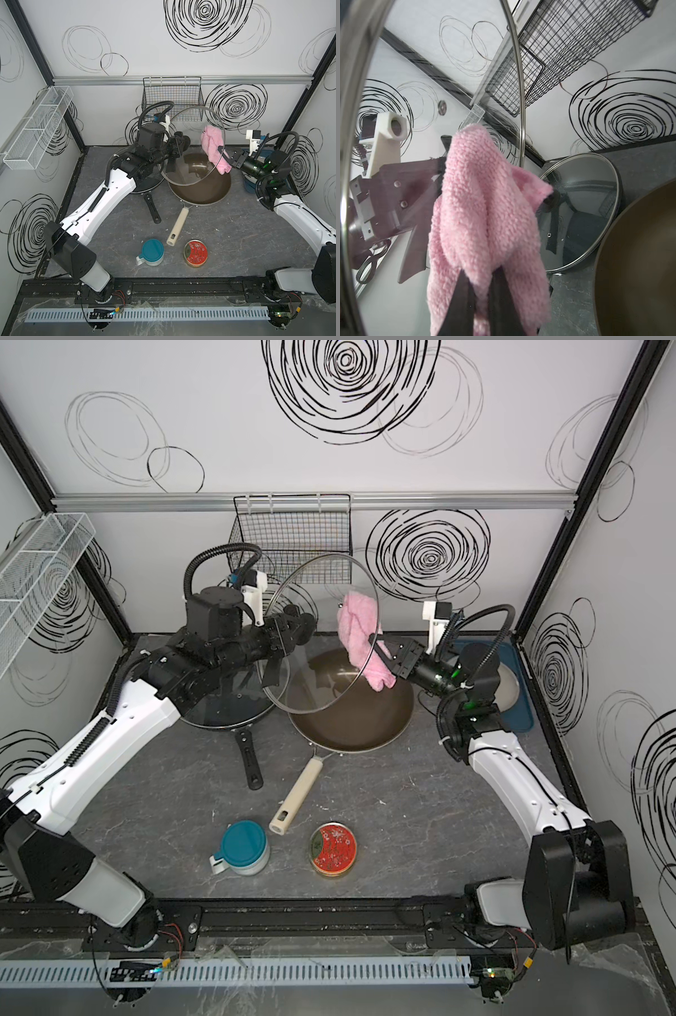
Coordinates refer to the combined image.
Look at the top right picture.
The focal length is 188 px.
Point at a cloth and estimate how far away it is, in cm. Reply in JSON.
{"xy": [480, 203], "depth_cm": 8.7}
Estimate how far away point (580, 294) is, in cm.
39.6
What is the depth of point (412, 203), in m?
0.19
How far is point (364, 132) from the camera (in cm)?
23.5
